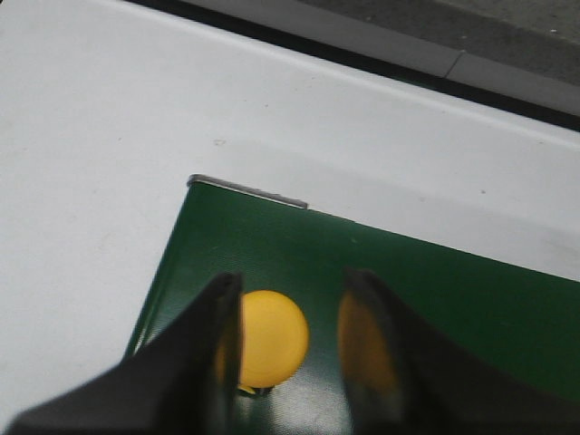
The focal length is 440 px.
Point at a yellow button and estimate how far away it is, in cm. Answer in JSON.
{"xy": [270, 338], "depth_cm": 18.8}
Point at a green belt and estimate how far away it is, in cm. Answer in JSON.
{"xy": [435, 290], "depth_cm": 27.1}
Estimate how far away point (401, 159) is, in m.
0.385
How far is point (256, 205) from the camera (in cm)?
28.0
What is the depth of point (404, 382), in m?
0.077
